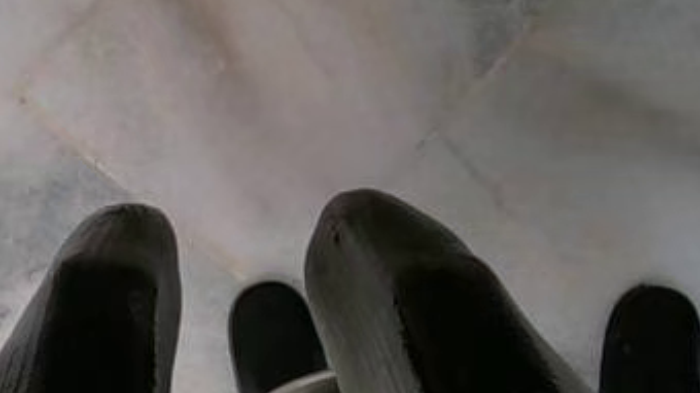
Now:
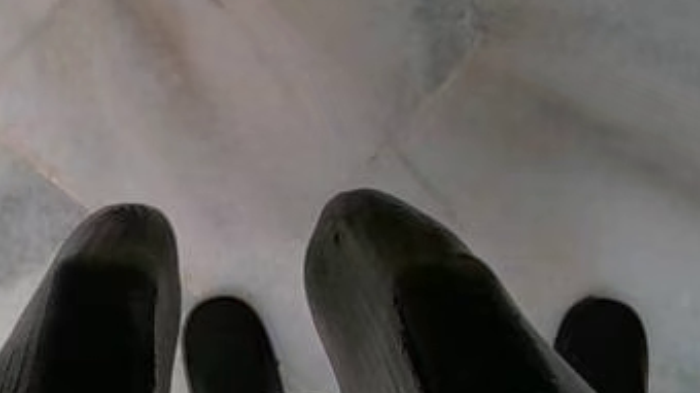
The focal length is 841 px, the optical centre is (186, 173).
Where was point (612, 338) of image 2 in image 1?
[665, 327]
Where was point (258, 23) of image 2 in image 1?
[303, 9]
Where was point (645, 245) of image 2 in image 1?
[699, 232]
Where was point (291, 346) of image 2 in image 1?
hidden
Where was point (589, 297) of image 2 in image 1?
[641, 285]
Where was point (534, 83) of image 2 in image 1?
[584, 67]
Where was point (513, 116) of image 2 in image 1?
[563, 101]
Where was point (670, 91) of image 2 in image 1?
out of view
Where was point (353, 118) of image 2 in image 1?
[399, 103]
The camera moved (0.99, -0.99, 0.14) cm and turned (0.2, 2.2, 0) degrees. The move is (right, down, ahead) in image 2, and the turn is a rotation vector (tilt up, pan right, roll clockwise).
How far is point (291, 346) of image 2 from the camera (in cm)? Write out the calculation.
In image 1: hidden, so can't triangulate
Depth by eye: about 67.7 cm
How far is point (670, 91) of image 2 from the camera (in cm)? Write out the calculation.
In image 1: out of view, so can't triangulate
Depth by eye: about 69.3 cm
